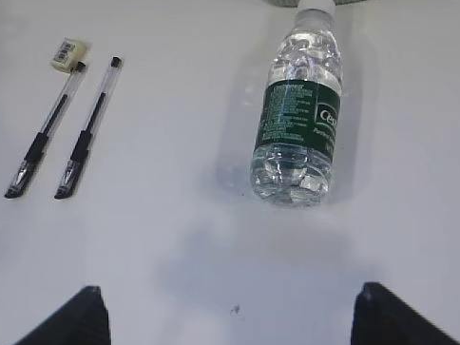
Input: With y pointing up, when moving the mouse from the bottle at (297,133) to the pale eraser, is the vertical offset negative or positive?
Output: positive
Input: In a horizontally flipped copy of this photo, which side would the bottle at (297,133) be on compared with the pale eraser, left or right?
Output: left
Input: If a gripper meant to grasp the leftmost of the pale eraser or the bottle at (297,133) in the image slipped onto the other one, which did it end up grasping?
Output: the bottle
